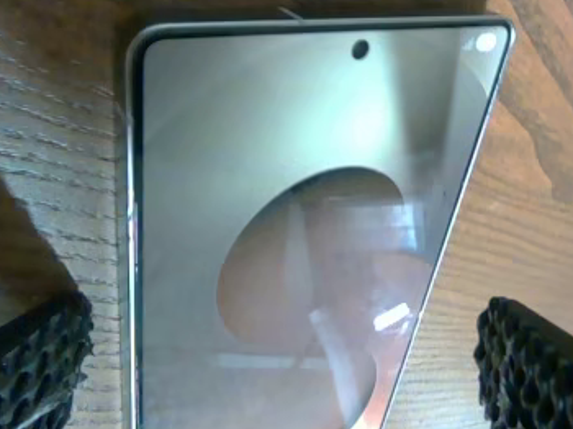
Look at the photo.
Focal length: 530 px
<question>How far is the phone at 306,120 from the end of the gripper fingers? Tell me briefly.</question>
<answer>The straight-line distance between the gripper tips and the phone at 306,120 is 3.8cm.</answer>
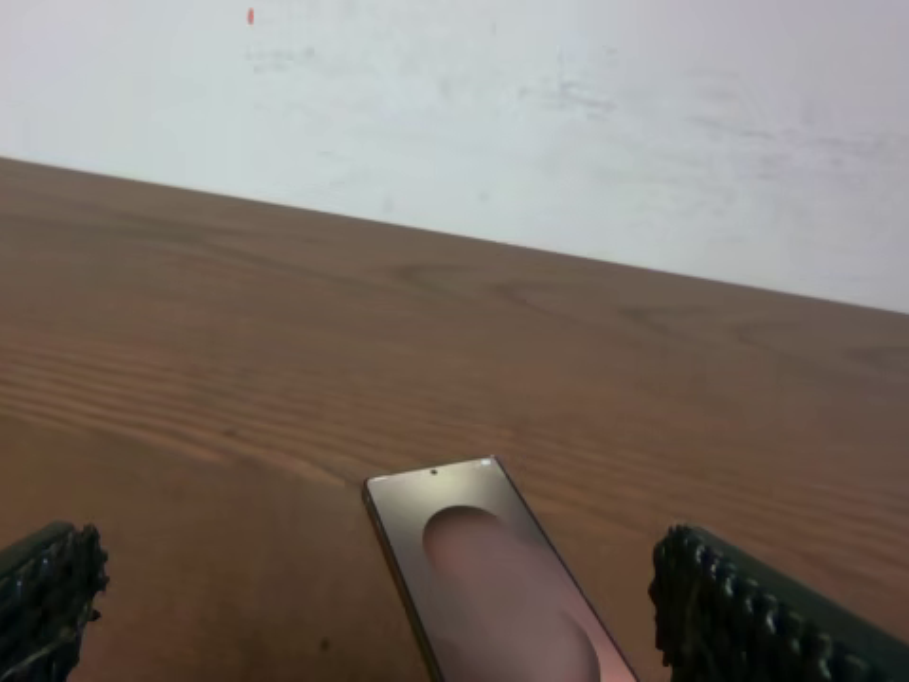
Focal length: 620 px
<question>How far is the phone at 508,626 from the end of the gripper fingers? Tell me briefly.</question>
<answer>The straight-line distance between the gripper tips and the phone at 508,626 is 18.6cm.</answer>
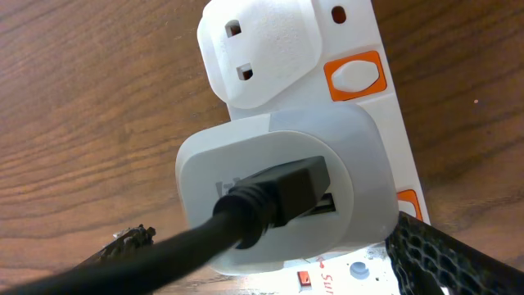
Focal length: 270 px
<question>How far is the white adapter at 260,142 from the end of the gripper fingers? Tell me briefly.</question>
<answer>The straight-line distance between the gripper tips and the white adapter at 260,142 is 4.1cm.</answer>
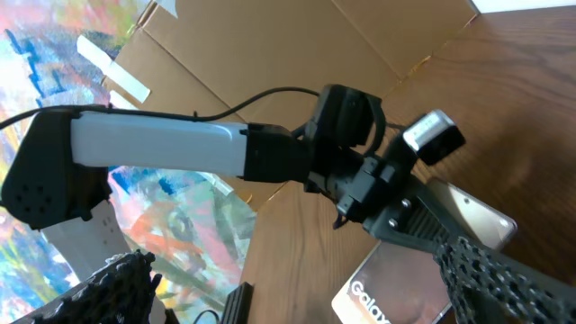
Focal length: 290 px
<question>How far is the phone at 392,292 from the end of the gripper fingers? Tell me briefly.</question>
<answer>The straight-line distance between the gripper tips and the phone at 392,292 is 20.5cm.</answer>
